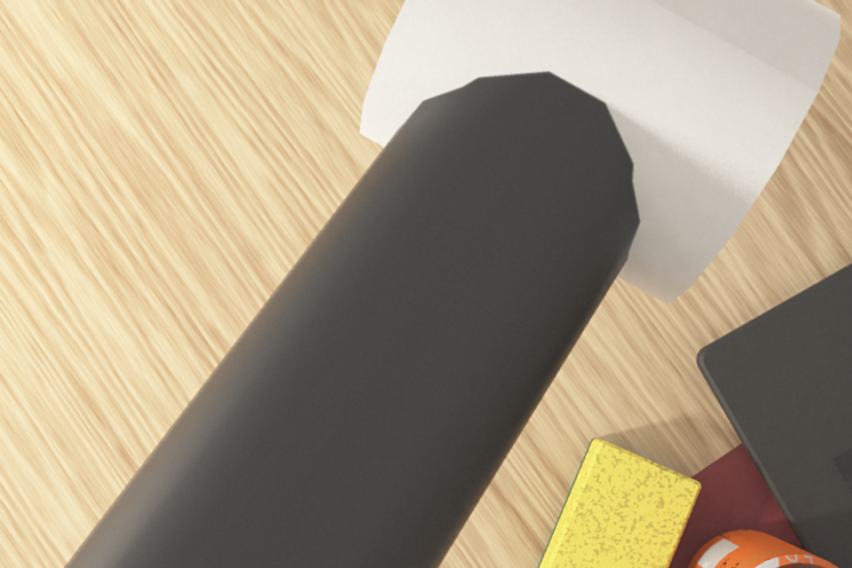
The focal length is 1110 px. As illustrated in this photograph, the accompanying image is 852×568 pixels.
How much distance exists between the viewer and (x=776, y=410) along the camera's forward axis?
684 millimetres

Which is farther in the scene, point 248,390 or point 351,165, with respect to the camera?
point 351,165

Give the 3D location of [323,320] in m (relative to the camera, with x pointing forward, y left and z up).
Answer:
(0.221, 0.020, -0.007)

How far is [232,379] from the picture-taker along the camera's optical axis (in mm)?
222

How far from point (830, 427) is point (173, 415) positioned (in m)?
0.409

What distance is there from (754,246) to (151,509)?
568mm

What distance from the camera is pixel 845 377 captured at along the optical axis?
0.686 meters

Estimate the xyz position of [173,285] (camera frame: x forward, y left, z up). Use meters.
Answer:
(0.704, 0.161, -0.001)

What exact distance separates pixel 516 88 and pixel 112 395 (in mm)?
516

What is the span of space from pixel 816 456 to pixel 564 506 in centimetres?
15.7

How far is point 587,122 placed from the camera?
0.796 ft

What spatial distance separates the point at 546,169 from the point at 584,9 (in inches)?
1.50

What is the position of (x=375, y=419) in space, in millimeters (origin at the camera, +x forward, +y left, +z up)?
(212, 10, -26)

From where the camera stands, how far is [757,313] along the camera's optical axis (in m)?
0.703

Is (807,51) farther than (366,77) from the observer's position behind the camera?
No

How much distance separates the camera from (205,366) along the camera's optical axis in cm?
70.0

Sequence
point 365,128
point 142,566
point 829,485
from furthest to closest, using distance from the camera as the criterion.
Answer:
1. point 829,485
2. point 365,128
3. point 142,566

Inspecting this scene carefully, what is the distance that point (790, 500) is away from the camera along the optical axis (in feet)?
2.230

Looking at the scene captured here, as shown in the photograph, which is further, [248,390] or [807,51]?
[807,51]

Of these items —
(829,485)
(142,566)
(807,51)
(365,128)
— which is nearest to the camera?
(142,566)

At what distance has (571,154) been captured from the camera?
0.239 metres

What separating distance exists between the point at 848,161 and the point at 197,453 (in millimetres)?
601

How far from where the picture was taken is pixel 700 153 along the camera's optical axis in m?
0.244
